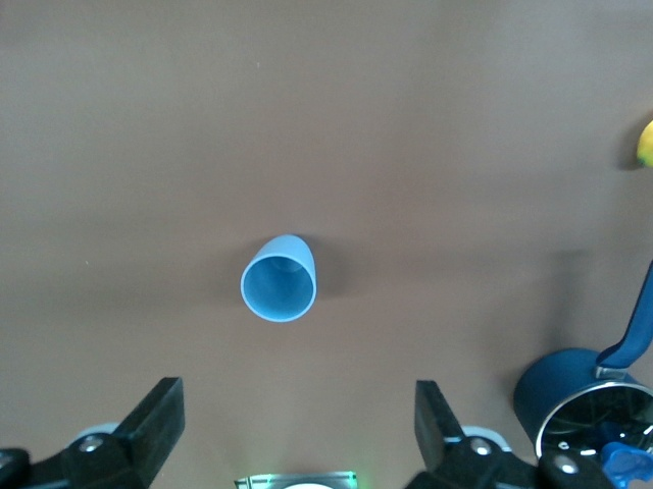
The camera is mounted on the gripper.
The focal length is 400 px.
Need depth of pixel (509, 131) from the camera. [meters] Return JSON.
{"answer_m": 0.450}
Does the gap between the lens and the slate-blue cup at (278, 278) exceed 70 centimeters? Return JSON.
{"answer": false}
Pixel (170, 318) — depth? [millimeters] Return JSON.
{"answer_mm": 536}
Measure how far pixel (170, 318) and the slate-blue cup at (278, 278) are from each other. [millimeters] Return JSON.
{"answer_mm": 169}
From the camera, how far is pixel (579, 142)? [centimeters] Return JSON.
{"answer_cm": 45.4}
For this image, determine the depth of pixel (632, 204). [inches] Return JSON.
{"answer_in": 18.8}
